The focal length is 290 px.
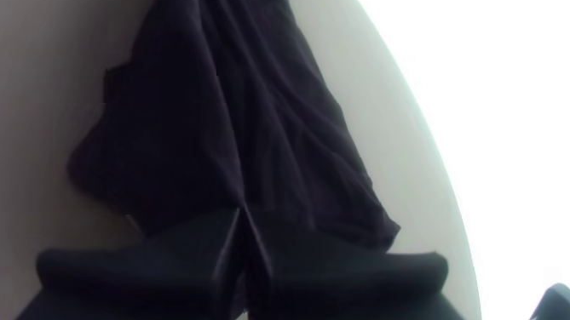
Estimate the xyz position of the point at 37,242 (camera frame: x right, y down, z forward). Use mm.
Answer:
(-188, 71, 160)

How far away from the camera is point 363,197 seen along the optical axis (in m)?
0.312

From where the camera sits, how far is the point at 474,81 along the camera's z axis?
1.635 feet

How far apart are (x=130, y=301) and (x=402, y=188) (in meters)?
0.405

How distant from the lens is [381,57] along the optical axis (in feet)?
1.666

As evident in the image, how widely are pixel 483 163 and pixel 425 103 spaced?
18.3cm

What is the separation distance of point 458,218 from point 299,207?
36.1cm

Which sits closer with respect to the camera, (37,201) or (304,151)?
(37,201)

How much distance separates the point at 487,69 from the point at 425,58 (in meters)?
0.156

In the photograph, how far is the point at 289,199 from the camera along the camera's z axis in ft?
0.865

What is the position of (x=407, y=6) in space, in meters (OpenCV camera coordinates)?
(0.306, -0.353, 0.585)

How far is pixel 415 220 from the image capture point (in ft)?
1.268

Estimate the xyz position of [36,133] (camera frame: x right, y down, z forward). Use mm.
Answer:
(-212, -19, 184)

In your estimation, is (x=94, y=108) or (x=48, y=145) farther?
(x=94, y=108)

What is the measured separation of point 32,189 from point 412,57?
0.717 metres

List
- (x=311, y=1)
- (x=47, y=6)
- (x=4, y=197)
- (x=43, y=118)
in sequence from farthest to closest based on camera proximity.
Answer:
(x=311, y=1)
(x=47, y=6)
(x=43, y=118)
(x=4, y=197)

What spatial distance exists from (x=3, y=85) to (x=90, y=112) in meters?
0.105

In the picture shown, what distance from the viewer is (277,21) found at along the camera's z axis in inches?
14.97

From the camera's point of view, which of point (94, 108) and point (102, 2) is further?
point (102, 2)

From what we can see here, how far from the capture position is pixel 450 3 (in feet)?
1.626

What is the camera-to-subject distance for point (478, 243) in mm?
522

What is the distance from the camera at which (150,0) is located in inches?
11.68

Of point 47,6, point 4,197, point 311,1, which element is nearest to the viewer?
point 4,197
